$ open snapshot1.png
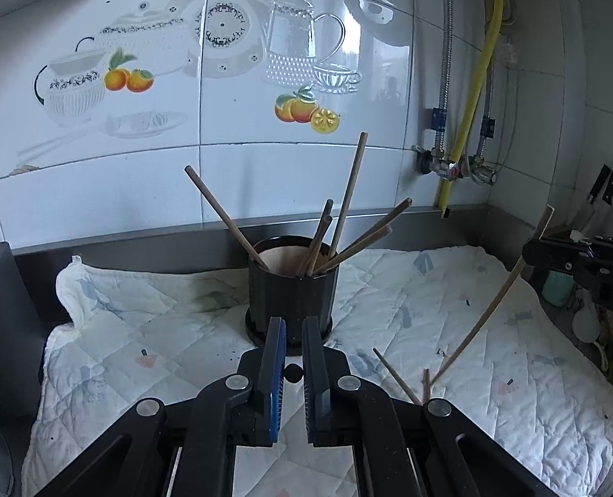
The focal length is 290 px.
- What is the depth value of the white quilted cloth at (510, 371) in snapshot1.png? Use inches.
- Approximately 12.2 inches.
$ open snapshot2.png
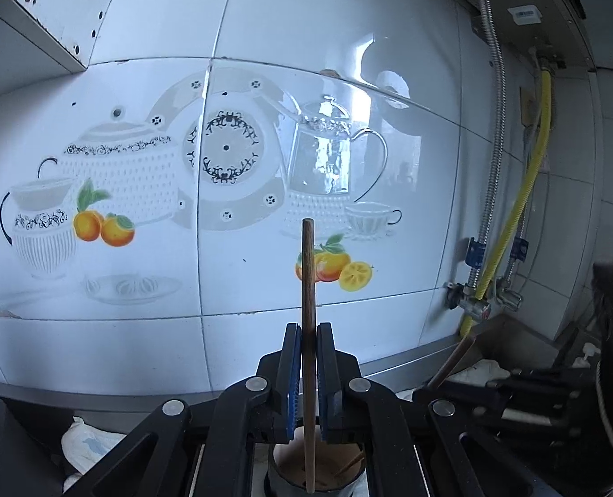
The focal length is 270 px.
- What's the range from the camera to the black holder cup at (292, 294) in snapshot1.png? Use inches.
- Approximately 12.1 inches.
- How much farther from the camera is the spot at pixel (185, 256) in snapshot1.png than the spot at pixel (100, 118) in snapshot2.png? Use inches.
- 8.1 inches.
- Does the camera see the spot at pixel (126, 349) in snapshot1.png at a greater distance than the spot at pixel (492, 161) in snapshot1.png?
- Nope.
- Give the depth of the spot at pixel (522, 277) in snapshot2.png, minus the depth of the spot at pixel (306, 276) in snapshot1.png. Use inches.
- 7.9 inches.
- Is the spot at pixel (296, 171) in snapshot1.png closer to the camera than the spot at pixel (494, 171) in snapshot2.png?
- Nope.
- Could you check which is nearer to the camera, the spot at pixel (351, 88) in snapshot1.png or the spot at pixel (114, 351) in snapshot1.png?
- The spot at pixel (114, 351) in snapshot1.png.
